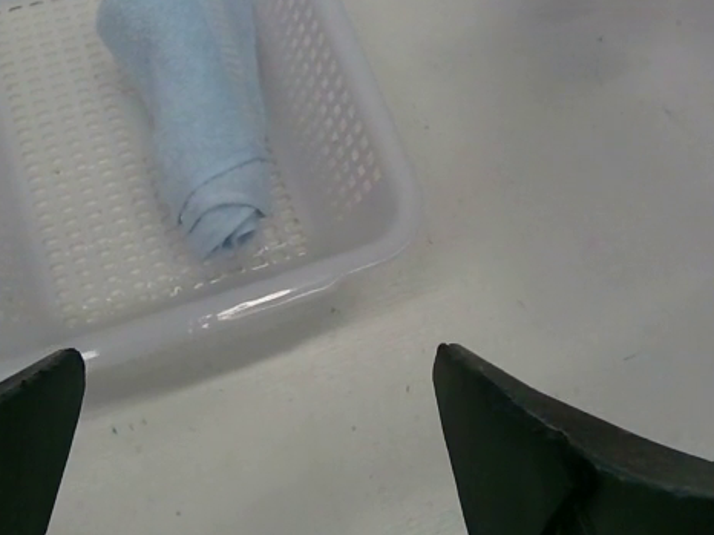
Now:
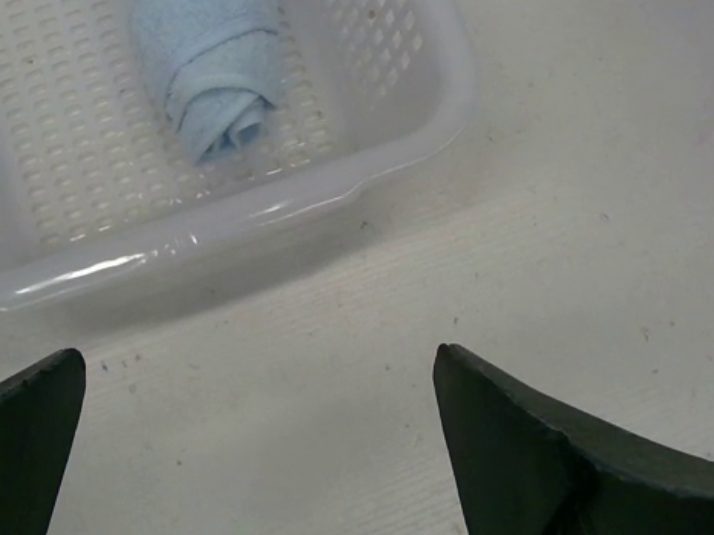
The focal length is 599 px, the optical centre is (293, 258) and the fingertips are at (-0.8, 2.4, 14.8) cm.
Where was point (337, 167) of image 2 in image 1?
[321, 265]
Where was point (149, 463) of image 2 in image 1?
[151, 515]
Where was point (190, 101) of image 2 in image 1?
[204, 213]
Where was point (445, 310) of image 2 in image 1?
[399, 379]
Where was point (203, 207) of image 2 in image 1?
[211, 295]
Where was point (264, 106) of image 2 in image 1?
[258, 217]
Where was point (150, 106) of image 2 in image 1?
[159, 212]
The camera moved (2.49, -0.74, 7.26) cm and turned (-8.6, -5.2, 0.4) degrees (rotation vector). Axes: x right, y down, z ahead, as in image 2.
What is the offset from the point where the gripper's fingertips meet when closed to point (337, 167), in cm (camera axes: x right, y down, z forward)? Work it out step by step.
In image 1: (321, 265)
Lens distortion: small
Corrected for the turn = (321, 265) rotated by (8.6, 5.2, -0.4) degrees = (376, 174)
Disparity in x = 376 - 337 = 39 px
Pixels from centre = 376 - 293 = 83 px
Depth = (focal length * move right - pixels from centre * move ahead) / disparity = (599 * 2.49 - 83 * 7.26) / 39 = (1491.51 - 602.58) / 39 = 888.93 / 39 = 22.8 cm
Right of the camera = (x - centre x) * depth / focal length = (337 - 293) * 22.8 / 599 = 1.7 cm
Down from the camera = (y - centre y) * depth / focal length = (167 - 258) * 22.8 / 599 = -3.5 cm
From the fingertips = (right, down, depth) - fingertips = (1.7, -3.5, 22.8) - (-0.8, 2.4, 14.8) = (2.5, -5.9, 8.0) cm
Would the fingertips close on that exact spot? no
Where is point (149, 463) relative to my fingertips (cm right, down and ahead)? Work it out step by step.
In image 1: (151, 515)
Lens distortion: small
Corrected for the turn = (151, 515) rotated by (8.6, 5.2, -0.4) degrees = (214, 412)
Disparity in x = 214 - 149 = 65 px
Pixels from centre = 214 - 293 = -79 px
Depth = (focal length * move right - pixels from centre * move ahead) / disparity = (599 * 2.49 - (-79) * 7.26) / 65 = (1491.51 - (-573.54)) / 65 = 2065.05 / 65 = 31.8 cm
Right of the camera = (x - centre x) * depth / focal length = (149 - 293) * 31.8 / 599 = -7.6 cm
Down from the camera = (y - centre y) * depth / focal length = (463 - 258) * 31.8 / 599 = 10.9 cm
From the fingertips = (right, down, depth) - fingertips = (-7.6, 10.9, 31.8) - (-0.8, 2.4, 14.8) = (-6.8, 8.5, 17.0) cm
Would the fingertips close on that exact spot? no
